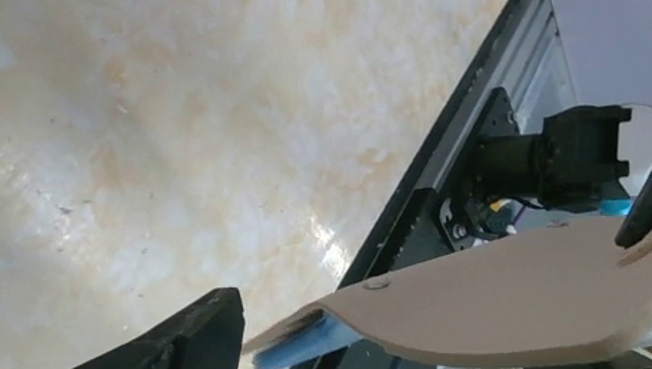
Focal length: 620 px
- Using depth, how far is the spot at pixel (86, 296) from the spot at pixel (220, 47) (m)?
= 0.158
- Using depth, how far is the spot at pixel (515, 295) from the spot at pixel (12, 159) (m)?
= 0.231
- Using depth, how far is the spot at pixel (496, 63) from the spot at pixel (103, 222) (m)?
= 0.485
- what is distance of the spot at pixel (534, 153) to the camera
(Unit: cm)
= 55.5
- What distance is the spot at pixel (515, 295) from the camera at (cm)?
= 12.5
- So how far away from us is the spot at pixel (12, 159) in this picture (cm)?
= 27.5
